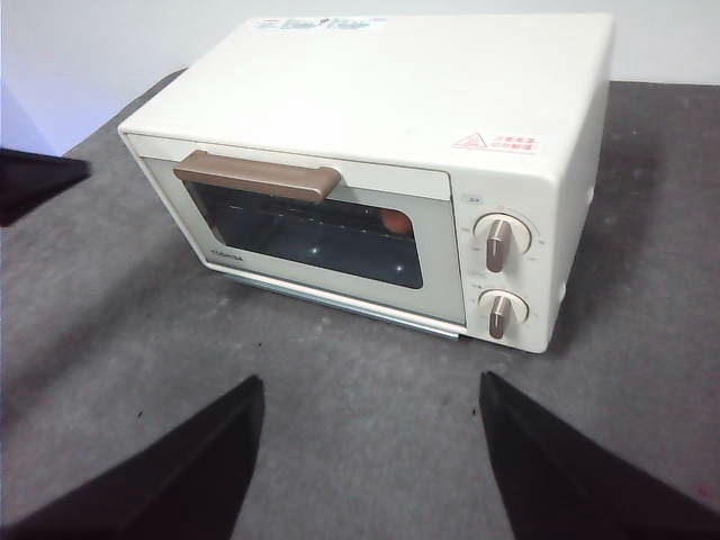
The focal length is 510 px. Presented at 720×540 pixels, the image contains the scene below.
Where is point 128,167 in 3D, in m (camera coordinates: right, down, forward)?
(-0.372, -0.157, 0.790)

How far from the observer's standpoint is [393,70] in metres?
0.395

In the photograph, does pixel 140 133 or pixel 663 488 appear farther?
pixel 140 133

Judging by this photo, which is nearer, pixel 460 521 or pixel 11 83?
pixel 460 521

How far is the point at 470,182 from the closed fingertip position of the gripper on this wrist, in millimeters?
210

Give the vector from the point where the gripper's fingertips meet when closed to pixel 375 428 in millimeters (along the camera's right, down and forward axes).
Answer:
(4, 102, 296)

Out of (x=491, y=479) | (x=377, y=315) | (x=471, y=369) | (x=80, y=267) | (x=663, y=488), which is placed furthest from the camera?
(x=80, y=267)

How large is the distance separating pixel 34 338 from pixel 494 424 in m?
0.617

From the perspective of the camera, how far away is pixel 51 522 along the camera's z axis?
2.62 inches

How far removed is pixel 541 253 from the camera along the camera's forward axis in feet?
1.064

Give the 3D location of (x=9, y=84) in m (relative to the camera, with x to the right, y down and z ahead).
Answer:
(-0.915, -0.468, 1.289)

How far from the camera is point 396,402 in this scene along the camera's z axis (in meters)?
0.432

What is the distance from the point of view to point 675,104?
0.632 metres

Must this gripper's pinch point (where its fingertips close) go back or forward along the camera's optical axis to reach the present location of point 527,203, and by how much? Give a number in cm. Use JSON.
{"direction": "forward", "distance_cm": 17.7}

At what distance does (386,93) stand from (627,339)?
11.20 inches

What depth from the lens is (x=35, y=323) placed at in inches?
23.16

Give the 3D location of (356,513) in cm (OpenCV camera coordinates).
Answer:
(-1.0, 18.1, 37.6)

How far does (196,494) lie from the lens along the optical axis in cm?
8.6

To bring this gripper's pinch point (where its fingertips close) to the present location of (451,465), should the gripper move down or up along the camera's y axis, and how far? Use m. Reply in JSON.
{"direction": "down", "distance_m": 0.120}

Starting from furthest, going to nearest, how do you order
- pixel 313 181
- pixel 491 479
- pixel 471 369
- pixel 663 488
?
pixel 471 369
pixel 491 479
pixel 313 181
pixel 663 488

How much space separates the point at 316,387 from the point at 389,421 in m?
0.076

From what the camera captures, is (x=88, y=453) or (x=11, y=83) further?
(x=11, y=83)

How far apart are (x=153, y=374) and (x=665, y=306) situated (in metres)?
0.481

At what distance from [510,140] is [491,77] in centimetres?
7.9

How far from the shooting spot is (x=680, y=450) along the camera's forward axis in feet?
1.191

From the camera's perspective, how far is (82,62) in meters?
1.110

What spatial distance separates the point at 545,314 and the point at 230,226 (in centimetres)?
32.4
